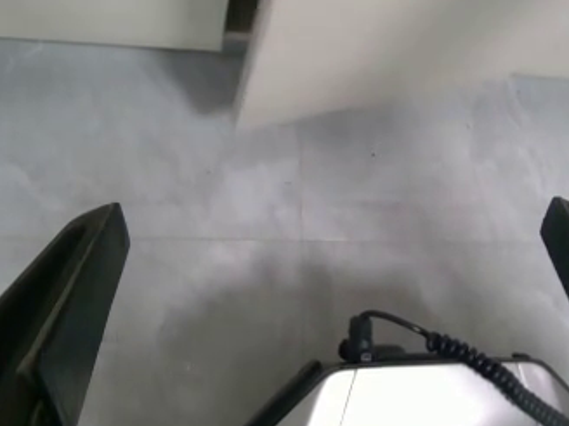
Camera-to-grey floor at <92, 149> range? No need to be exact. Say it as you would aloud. Seventy-nine centimetres.
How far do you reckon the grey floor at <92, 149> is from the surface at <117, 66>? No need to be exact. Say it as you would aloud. Twelve centimetres.
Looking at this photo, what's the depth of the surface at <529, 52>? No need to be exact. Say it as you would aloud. Seventy-two centimetres.
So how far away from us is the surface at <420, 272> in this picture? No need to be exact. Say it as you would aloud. Eighty-four centimetres.
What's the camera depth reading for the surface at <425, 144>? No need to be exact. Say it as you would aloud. Eighty-seven centimetres.
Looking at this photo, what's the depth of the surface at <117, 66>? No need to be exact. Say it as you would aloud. Eighty-one centimetres.
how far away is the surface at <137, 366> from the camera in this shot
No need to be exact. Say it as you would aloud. Seventy-five centimetres.
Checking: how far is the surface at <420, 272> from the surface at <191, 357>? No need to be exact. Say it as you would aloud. Thirty-five centimetres.
